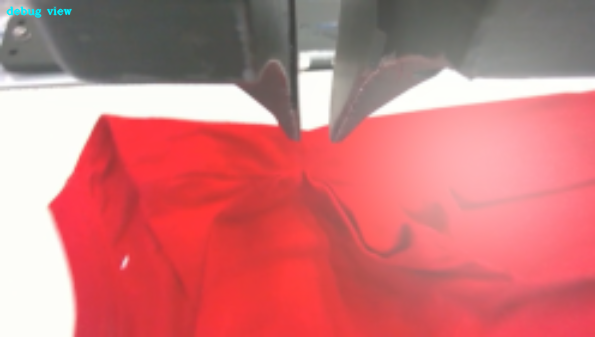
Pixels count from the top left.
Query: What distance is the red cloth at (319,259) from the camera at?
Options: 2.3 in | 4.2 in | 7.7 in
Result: 7.7 in
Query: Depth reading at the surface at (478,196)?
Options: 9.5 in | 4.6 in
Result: 9.5 in
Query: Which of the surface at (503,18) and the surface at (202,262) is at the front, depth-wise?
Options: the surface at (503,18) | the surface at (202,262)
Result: the surface at (503,18)
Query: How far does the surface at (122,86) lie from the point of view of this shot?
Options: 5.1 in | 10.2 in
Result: 10.2 in
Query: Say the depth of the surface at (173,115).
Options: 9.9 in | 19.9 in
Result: 9.9 in
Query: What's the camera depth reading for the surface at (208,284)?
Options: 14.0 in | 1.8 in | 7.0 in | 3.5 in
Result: 7.0 in
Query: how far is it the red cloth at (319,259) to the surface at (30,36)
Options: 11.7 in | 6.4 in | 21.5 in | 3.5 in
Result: 11.7 in
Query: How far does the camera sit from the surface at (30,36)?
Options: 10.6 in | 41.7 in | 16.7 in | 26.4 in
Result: 10.6 in
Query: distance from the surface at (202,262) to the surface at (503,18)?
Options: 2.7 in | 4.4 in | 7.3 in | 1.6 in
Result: 7.3 in
